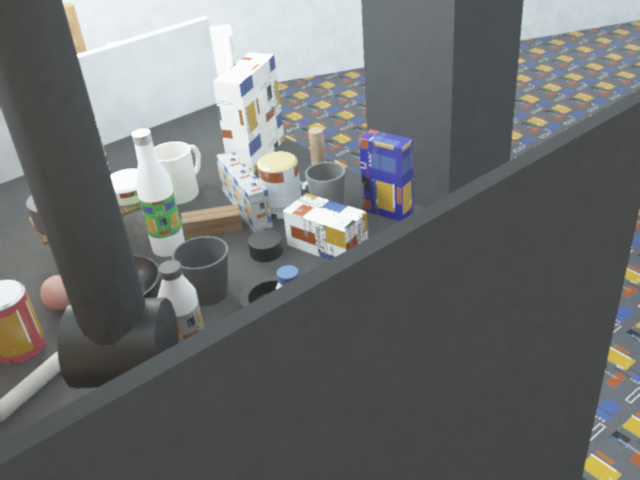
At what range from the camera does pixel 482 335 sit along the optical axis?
0.835 metres

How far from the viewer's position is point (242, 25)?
3958 mm

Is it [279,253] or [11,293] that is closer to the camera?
[11,293]

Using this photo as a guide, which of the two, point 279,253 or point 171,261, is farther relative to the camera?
point 279,253

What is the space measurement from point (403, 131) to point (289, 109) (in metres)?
1.472

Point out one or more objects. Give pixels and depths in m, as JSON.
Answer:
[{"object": "cylinder", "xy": [317, 145], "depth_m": 1.444}, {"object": "box", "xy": [250, 108], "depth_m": 1.435}]

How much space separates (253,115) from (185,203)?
230 mm

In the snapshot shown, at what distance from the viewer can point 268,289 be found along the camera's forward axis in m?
1.155

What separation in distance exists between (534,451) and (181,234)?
69.7cm

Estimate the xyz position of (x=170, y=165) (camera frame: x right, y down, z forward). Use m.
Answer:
(-0.289, -0.144, 1.364)

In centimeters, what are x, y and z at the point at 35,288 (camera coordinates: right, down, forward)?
(-49.2, 8.4, 121.9)

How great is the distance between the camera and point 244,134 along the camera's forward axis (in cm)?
144.5

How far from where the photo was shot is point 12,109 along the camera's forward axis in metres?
0.648

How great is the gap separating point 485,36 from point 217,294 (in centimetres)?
148.0

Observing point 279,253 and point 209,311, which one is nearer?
point 209,311

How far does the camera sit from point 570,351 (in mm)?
1029

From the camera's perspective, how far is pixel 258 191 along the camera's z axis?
4.161ft

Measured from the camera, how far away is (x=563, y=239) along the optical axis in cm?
86.8
